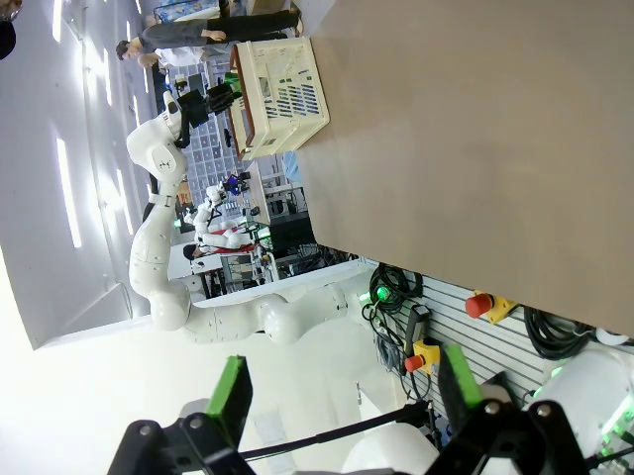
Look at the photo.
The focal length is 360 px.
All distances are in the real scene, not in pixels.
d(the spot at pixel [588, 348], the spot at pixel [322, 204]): 83.3 cm
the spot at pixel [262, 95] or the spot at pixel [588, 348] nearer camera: The spot at pixel [588, 348]
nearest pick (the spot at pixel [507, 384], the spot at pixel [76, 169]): The spot at pixel [507, 384]
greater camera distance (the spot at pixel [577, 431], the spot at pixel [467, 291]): The spot at pixel [467, 291]
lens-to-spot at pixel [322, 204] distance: 108.9 cm
